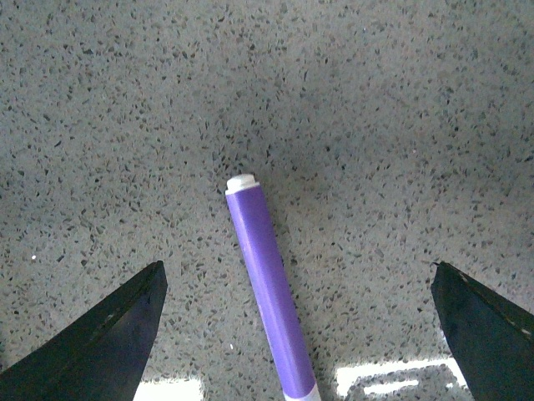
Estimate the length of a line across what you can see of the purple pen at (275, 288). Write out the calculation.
Real size ≈ 1.4 cm
Endpoints: (255, 294), (288, 285)
Size in the image = √((288 - 255)² + (294 - 285)²) = 34 px
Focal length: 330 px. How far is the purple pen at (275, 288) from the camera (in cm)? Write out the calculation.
Distance from the camera = focal length × real size / size in the image = 330 × 1.4 / 34 = 13.6 cm
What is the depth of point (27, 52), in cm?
14.8
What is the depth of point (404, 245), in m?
0.150
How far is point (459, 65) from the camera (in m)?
0.147
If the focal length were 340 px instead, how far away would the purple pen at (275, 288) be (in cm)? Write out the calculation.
Distance from the camera = focal length × real size / size in the image = 340 × 1.4 / 34 = 14.0 cm
